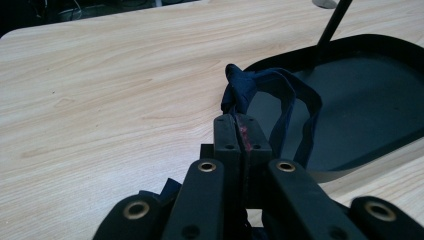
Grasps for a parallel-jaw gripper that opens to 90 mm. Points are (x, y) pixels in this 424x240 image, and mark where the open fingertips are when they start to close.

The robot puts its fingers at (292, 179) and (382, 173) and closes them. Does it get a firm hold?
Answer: Yes

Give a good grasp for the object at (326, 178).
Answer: [[331, 164], [346, 189]]

